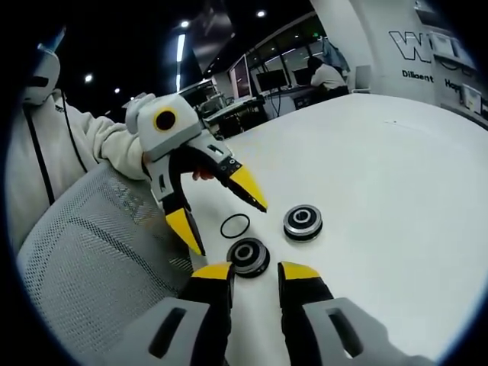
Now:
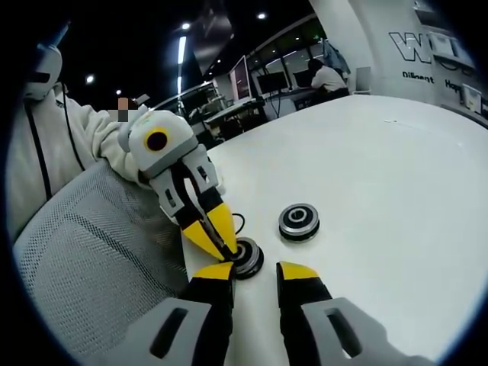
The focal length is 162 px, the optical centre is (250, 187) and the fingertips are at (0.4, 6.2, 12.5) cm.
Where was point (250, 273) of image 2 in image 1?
[258, 272]
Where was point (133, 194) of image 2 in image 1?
[136, 195]
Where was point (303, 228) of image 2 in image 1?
[307, 228]
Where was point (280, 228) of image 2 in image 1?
[285, 228]
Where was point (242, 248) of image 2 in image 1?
[249, 249]
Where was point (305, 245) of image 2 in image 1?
[309, 245]
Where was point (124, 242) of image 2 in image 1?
[130, 244]
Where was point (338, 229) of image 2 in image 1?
[340, 229]
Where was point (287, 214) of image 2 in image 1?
[291, 215]
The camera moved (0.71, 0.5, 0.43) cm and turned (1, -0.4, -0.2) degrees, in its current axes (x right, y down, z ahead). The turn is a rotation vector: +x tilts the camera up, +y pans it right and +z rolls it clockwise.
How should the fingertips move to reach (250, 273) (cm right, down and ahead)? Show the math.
Match in image 1: (258, 272)
Lens distortion: small
With the camera's turn undone = (258, 272) rotated by (-1, 0.4, 0.2) degrees = (259, 276)
Disparity in x = 259 − 250 = 9 px, too small to triangulate
Depth ≈ 13.3 cm
Right of the camera ≈ 0.1 cm
Down from the camera ≈ 7.7 cm
Offset = (right, down, depth) − fingertips = (0.1, 7.7, 13.3) − (0.4, 6.2, 12.5) = (-0.3, 1.5, 0.8) cm
If I closed now, would that point be between the fingertips? maybe
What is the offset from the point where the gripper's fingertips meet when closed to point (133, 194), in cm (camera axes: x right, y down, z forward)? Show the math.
Match in image 1: (136, 195)
Lens distortion: too large to triangulate
Depth ≈ 23.4 cm
Right of the camera ≈ -20.7 cm
Down from the camera ≈ 1.1 cm
Offset = (right, down, depth) − fingertips = (-20.7, 1.1, 23.4) − (0.4, 6.2, 12.5) = (-21.1, -5.1, 10.9) cm
If I closed now, would that point be between the fingertips? no
